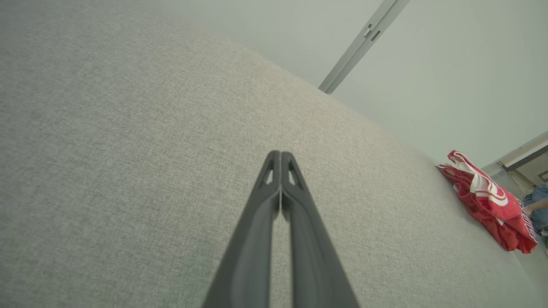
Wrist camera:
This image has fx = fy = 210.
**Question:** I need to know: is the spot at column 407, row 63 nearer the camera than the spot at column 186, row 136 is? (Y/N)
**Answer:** N

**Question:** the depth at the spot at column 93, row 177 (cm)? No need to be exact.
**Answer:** 14

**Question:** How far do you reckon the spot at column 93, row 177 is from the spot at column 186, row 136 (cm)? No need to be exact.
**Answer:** 8

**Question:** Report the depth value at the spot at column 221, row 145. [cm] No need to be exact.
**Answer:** 21

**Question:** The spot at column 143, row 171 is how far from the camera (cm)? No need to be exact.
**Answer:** 16

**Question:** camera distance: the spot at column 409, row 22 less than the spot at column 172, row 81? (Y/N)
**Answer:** N

